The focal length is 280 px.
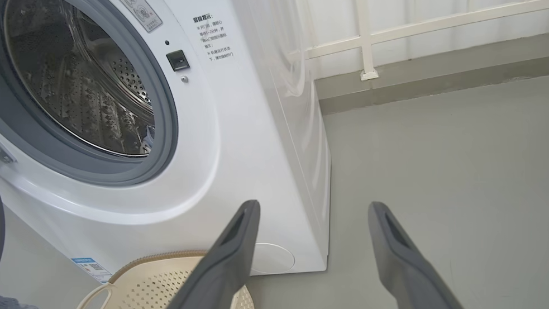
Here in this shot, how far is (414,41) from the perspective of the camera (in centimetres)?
100.8

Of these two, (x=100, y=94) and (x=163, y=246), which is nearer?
(x=163, y=246)

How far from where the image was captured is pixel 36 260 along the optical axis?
0.85m

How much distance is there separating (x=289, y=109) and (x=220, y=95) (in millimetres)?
119

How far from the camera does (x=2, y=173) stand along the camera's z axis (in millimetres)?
506

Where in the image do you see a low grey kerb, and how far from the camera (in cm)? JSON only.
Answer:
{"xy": [478, 66], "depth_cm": 84.9}

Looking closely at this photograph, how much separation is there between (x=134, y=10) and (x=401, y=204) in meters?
0.58

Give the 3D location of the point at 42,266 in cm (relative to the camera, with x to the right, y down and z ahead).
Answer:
(-67.1, 32.4, 83.3)

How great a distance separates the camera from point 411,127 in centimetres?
81.2

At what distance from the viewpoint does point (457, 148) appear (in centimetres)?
66.6

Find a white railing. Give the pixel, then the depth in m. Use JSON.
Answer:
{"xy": [364, 30], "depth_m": 0.932}

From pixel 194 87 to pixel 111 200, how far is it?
0.996 ft

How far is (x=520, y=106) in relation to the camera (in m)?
0.71

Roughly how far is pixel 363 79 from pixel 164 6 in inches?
33.10

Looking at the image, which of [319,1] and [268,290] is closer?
[268,290]

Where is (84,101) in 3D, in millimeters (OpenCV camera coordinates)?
(-420, -117, 652)

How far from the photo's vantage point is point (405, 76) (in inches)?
37.88

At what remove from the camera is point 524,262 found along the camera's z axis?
0.39m

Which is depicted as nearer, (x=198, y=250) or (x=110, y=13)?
(x=110, y=13)
